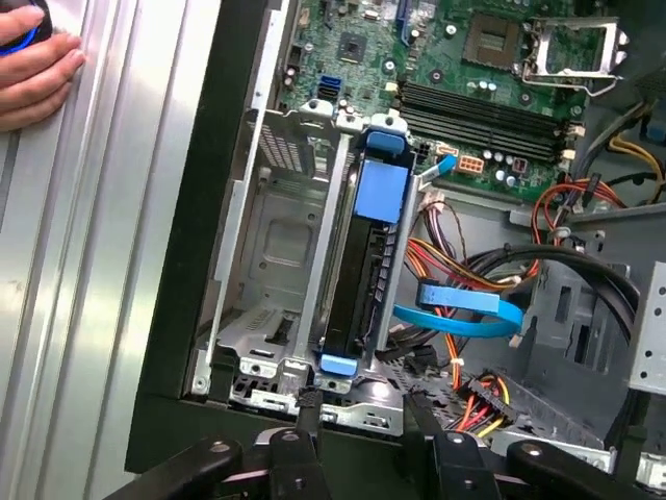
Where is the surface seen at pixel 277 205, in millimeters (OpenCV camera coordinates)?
(-46, -41, 341)

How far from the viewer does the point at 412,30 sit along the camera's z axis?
31.8 cm

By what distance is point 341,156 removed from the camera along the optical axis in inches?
7.59

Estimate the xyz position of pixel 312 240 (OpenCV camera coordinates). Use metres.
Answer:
(-0.017, -0.012, 0.342)

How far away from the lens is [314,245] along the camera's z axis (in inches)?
13.46

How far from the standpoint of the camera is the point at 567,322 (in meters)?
0.29

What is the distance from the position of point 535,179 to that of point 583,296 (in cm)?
10.6

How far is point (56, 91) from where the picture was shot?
0.33 m

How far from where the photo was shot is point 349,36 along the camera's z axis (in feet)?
1.07

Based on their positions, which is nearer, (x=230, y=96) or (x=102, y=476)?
(x=230, y=96)

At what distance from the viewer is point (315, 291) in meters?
0.19

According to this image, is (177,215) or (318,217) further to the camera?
(318,217)

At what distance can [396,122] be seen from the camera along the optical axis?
0.19 metres

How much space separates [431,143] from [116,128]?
0.855 ft

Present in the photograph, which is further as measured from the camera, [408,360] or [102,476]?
[102,476]

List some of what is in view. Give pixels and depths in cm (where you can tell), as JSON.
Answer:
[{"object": "flat blue cable", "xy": [468, 306]}, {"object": "grey drive cage", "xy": [277, 240], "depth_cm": 34.1}, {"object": "ribbed metal table", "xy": [104, 292], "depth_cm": 34.1}, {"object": "processor socket", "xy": [567, 46], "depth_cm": 32.8}, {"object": "disk", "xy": [358, 276], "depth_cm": 19.4}]

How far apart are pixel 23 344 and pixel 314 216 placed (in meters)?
0.27

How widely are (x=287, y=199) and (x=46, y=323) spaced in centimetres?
22.6
